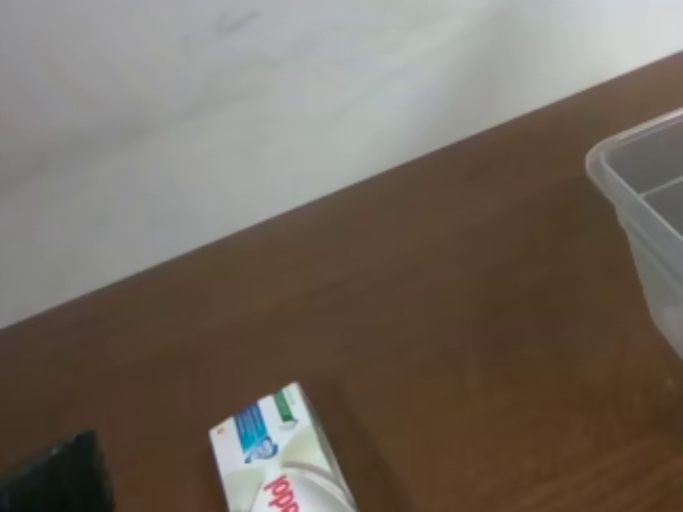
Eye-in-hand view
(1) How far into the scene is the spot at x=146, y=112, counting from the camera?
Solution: around 612 mm
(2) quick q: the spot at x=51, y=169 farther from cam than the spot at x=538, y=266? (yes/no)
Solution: yes
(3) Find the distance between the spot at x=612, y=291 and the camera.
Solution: around 368 mm
